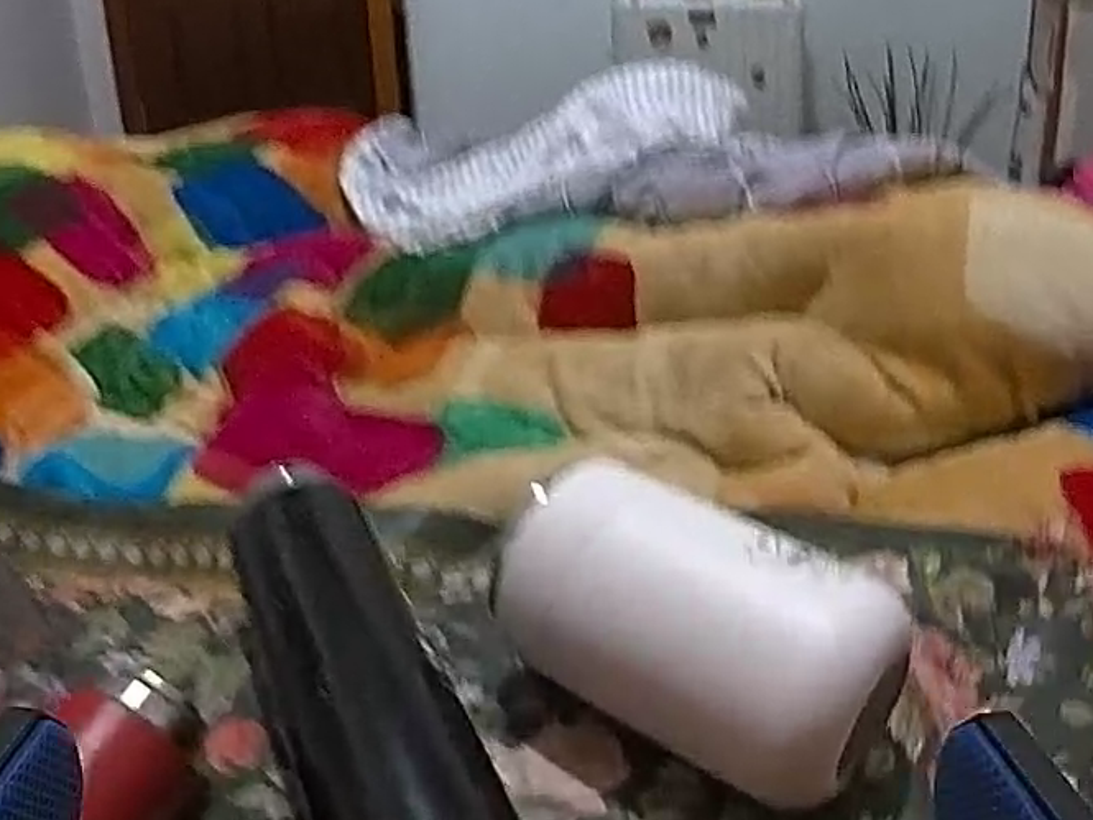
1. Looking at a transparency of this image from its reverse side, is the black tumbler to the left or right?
right
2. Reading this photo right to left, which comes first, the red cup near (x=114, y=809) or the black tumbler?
the black tumbler
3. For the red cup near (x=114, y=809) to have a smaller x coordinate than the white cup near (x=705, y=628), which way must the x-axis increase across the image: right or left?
right
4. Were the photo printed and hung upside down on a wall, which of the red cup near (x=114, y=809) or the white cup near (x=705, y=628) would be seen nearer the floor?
the white cup
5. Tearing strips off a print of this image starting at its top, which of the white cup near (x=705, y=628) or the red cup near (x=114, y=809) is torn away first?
the white cup
